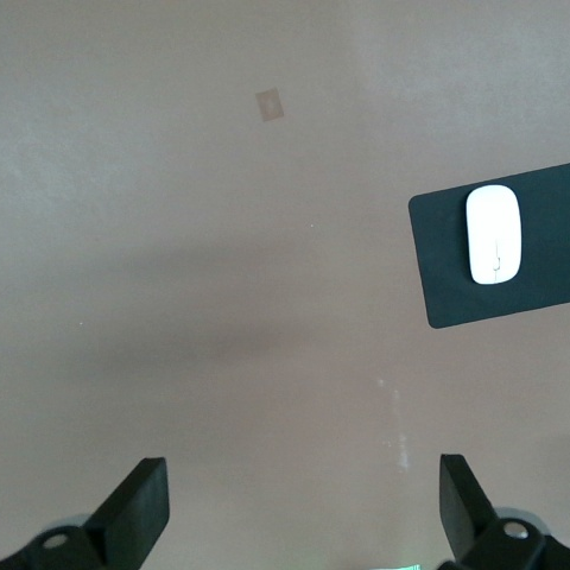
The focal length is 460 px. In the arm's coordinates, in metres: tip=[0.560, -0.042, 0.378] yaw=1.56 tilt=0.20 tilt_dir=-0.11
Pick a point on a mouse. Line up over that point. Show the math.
Mouse: pixel (494, 234)
Where the gripper would land: (331, 249)
Gap right in the picture ≈ 0.184 m
Gap up in the picture ≈ 0.015 m
Picture right, in the arm's axes = (cos(yaw), sin(yaw)) = (cos(1.56), sin(1.56)) = (0.011, 1.000)
Picture up, in the arm's axes = (-sin(yaw), cos(yaw)) = (-1.000, 0.011)
Move = gap right * picture right + gap up * picture up = 0.184 * (0.011, 1.000) + 0.015 * (-1.000, 0.011) = (-0.013, 0.184) m
Target = tip + move = (0.560, -0.042) + (-0.013, 0.184) = (0.547, 0.142) m
Length of the move = sqrt((-0.013)^2 + 0.184^2) = 0.184 m
Lined up to begin with (within 0.02 m)? 0.184 >= 0.02, so no
